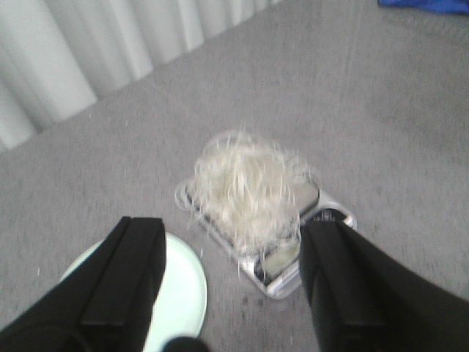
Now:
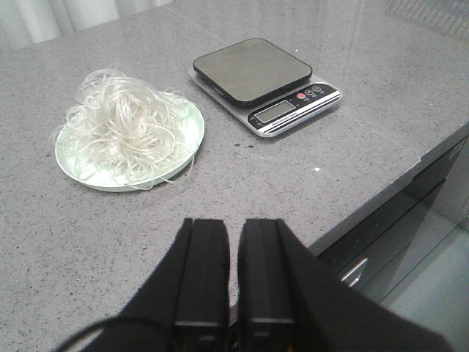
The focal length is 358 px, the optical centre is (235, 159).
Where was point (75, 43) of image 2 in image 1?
[52, 147]
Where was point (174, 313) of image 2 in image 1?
on the gripper
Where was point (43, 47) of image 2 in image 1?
[18, 155]
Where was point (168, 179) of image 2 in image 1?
out of view
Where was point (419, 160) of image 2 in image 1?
hidden
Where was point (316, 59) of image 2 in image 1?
[319, 155]
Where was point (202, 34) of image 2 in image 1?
[191, 121]
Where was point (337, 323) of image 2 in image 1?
on the gripper
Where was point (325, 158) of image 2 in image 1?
hidden
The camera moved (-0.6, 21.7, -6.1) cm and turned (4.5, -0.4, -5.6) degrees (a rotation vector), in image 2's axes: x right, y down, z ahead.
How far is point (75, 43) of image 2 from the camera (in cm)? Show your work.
Match in image 1: (52, 147)
Lens distortion: small
With the camera's turn undone = (52, 147) rotated by (-4.5, 0.4, 5.6) degrees = (56, 157)
Shift in y = 157 - 43 = 114 px
Pixels from centre = 157 - 159 = -2 px
Depth = (focal length * move down - pixels from centre * move ahead) / shift = (358 * 21.7 - (-2) * (-6.1)) / 114 = (7768.6 - 12.2) / 114 = 7756.4 / 114 = 68.0 cm
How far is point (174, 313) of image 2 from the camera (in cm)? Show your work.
Match in image 1: it moves with the camera, so can't triangulate
Estimated depth: about 7.3 cm
